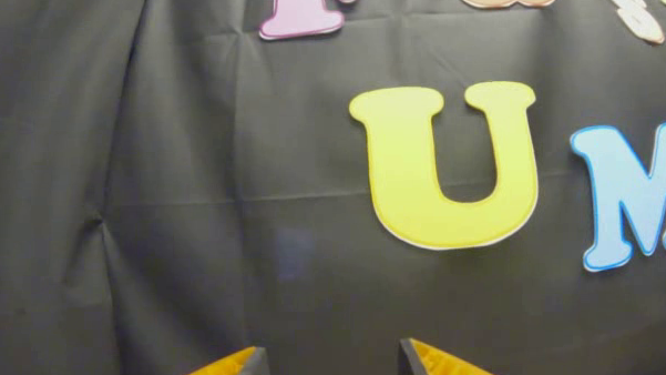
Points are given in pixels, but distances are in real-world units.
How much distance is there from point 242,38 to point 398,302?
2.323ft

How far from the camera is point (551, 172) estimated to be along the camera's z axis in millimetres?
580

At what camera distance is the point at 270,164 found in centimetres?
64.8

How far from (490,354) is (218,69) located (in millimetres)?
864

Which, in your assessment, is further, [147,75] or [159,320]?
[147,75]

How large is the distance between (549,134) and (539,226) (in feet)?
0.666

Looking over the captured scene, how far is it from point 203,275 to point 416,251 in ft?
1.293

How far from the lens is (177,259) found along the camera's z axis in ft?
2.051

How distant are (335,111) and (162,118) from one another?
375mm

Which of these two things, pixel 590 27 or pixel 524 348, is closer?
pixel 524 348

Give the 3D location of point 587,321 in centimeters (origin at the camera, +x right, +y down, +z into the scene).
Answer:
(50.6, 30.2, 52.0)

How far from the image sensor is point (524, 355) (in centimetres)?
53.4

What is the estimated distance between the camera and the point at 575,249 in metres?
0.552

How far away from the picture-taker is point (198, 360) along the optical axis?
603 mm

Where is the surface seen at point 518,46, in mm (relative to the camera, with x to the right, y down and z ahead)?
(397, -342, 627)

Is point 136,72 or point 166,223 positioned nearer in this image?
point 166,223

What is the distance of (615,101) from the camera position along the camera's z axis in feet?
1.865

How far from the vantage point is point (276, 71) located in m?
0.693

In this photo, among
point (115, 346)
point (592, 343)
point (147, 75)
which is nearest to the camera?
point (592, 343)

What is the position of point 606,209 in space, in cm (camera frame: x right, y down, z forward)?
(54.1, 5.0, 54.6)

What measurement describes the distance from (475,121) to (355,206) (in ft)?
0.948

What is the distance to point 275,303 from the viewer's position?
1.981 feet

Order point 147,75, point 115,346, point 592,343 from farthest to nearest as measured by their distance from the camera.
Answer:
point 147,75, point 115,346, point 592,343
